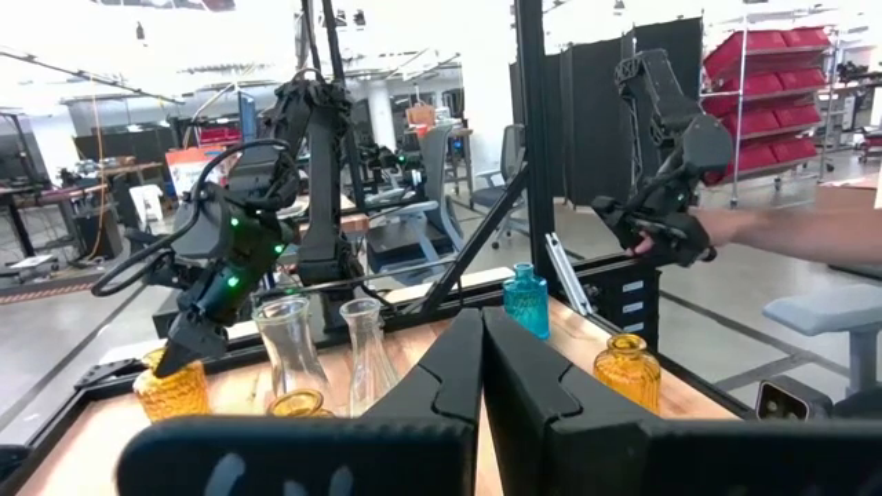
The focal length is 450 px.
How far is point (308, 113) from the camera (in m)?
0.627
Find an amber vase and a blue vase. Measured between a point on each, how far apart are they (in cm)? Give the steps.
Amber vase: at (626, 365), depth ≈ 42.4 cm
Blue vase: at (525, 290), depth ≈ 62.9 cm
Gap in the image plane ≈ 8.1 cm
Depth gap = 62.9 - 42.4 = 20.5 cm
Distance = √(gap in the image plane² + depth gap²) = √(8.1² + 20.5²) = 22.0 cm
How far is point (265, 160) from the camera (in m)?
0.547
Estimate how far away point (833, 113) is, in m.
4.476
